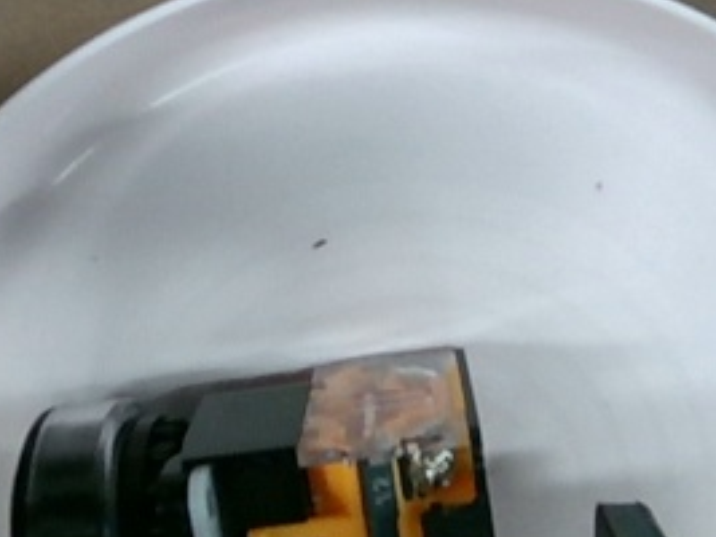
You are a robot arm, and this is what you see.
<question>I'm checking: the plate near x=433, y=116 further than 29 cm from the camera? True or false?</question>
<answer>false</answer>
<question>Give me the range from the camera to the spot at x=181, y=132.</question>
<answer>16.2 cm</answer>
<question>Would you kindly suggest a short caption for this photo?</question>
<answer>Electrical component on a white dish</answer>
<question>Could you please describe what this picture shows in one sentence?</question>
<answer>A black and orange device with a clear cover and a metal screw terminal lies on a round white dish that has a few small dark specks on it.</answer>
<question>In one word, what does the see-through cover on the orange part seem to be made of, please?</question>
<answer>Plastic</answer>
